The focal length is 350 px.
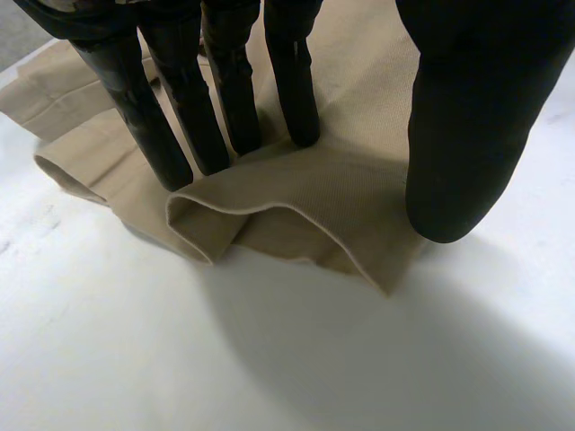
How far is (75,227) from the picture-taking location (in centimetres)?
20.0

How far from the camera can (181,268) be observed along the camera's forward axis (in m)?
0.151

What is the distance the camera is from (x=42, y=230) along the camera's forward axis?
0.209m

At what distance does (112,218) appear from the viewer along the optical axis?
191mm

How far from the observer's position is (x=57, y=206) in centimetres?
22.0

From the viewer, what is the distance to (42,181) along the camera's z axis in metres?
0.247
